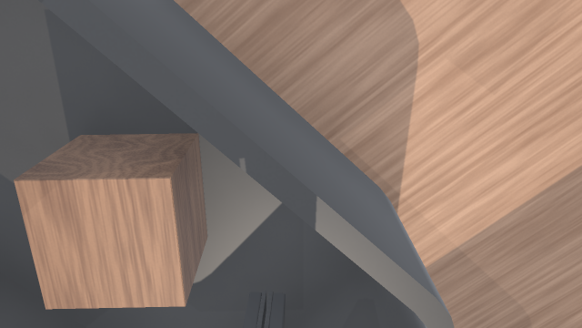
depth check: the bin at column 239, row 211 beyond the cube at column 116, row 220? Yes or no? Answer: yes
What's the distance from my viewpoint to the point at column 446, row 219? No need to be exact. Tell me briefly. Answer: Depth: 21 centimeters.
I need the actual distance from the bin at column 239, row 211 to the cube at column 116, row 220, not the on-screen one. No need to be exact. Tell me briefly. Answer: ~6 centimeters
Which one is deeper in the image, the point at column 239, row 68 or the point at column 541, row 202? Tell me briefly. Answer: The point at column 541, row 202, it's more distant.
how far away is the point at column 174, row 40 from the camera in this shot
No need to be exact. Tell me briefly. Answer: The point at column 174, row 40 sits about 13 centimeters away.
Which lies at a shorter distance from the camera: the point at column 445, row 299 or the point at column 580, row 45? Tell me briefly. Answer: Pretty sure it's the point at column 580, row 45.
